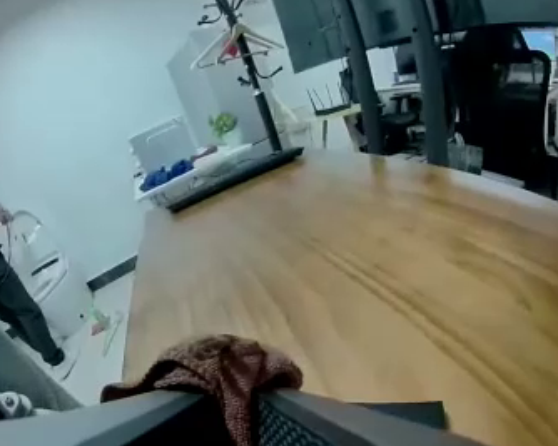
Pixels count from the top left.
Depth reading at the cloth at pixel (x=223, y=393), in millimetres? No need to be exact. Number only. 84
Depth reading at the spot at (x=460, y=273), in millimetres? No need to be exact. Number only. 229
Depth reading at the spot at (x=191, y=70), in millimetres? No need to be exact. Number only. 1545
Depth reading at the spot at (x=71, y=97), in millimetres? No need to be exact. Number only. 1552
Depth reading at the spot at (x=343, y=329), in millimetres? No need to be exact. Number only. 207
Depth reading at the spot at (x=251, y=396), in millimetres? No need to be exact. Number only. 86
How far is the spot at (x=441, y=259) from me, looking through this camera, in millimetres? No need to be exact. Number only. 253
